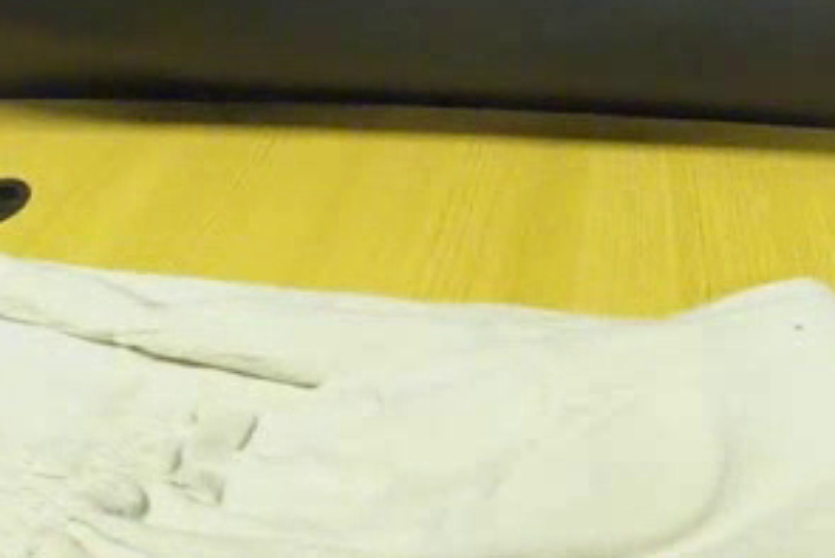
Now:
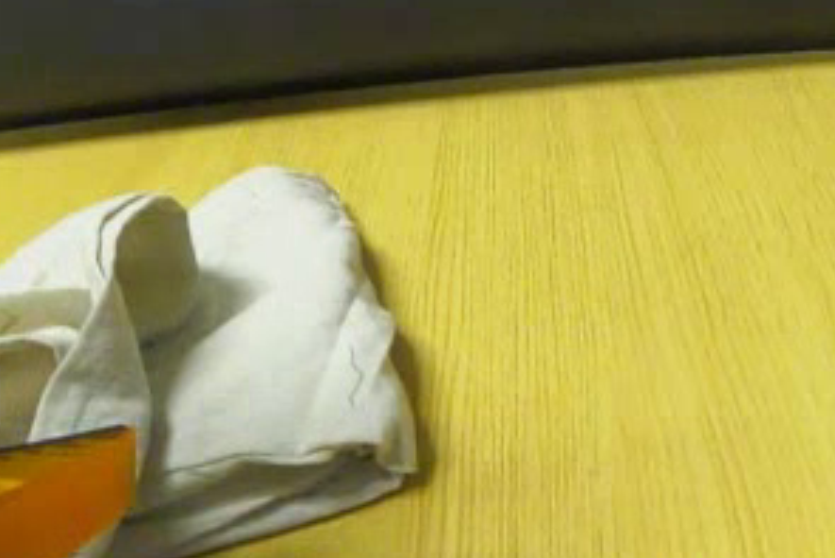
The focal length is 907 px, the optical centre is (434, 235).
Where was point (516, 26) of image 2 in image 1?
out of view
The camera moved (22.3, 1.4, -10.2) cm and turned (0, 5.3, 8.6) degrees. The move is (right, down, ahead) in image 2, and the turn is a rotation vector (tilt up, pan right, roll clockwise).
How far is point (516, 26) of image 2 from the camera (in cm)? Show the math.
In image 1: out of view, so can't triangulate
Depth ≈ 58.7 cm
